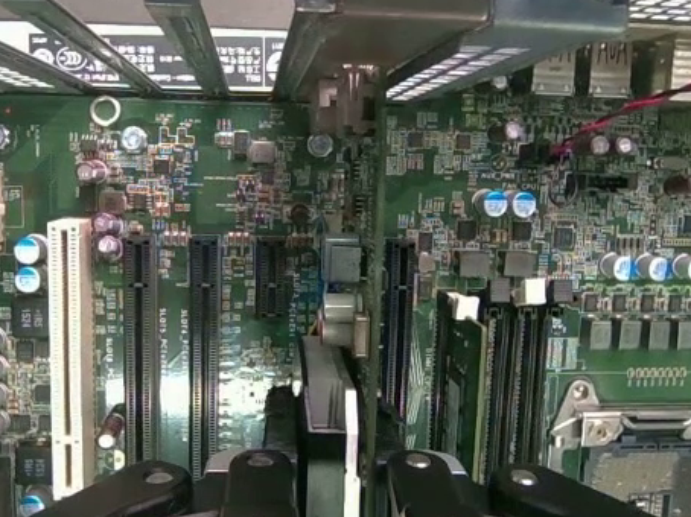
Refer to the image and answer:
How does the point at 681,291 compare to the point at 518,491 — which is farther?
the point at 681,291

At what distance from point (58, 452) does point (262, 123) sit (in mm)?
119

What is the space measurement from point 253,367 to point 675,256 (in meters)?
0.149

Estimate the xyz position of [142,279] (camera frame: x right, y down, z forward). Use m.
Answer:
(-0.064, 0.006, 0.184)

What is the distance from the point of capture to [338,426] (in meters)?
0.132

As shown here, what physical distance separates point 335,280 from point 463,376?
56mm

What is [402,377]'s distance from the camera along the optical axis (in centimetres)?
19.8

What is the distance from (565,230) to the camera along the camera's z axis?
0.674 ft

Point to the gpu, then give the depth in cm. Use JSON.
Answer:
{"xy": [329, 414], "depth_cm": 13.4}

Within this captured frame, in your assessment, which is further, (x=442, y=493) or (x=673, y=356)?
(x=673, y=356)

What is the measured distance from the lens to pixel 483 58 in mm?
106

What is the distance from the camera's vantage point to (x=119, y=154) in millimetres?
181

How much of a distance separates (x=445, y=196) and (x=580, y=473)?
0.360 ft

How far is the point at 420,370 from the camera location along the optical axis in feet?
0.672

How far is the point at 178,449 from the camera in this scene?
196 millimetres

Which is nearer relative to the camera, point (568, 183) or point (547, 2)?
point (547, 2)

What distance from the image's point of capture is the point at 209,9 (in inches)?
7.14

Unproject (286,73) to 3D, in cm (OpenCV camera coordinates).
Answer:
(-1.4, -4.4, 13.9)
